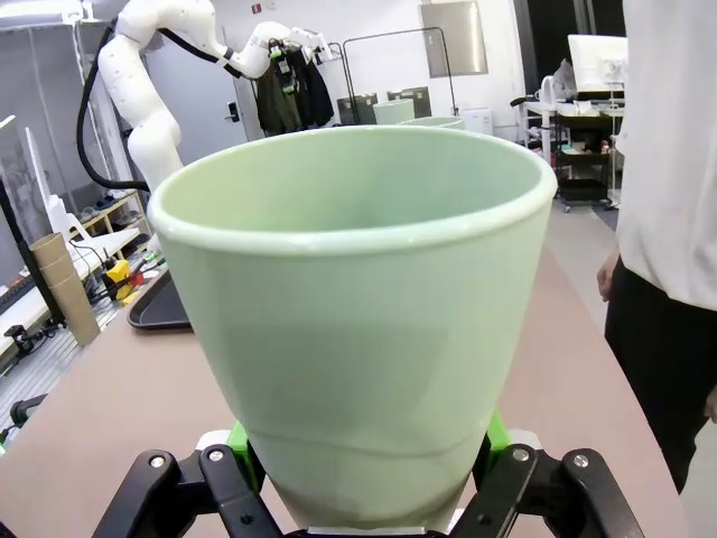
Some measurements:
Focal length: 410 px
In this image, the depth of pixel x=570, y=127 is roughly 248 centimetres.
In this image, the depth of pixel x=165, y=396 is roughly 35 centimetres.
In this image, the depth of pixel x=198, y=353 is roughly 40 centimetres.
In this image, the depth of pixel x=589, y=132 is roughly 256 centimetres.
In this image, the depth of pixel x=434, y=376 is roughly 6 centimetres.
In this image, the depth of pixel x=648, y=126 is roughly 42 centimetres.
